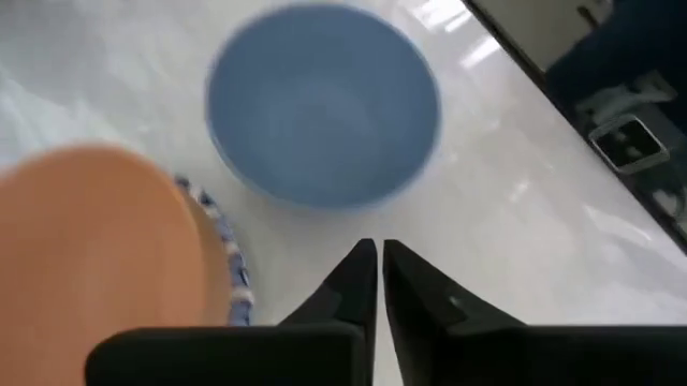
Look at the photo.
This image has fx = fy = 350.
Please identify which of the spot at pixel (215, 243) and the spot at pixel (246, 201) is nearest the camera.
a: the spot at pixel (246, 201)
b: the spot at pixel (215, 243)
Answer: b
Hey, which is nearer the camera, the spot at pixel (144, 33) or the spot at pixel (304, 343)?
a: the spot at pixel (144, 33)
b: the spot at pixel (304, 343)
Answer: b
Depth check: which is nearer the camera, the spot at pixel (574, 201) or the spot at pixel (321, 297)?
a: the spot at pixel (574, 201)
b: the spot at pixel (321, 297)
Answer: b
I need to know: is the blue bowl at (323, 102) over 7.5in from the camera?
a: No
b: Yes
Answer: b
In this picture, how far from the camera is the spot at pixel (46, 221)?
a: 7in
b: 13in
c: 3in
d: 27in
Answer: a
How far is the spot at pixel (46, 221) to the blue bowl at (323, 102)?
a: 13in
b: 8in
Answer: b
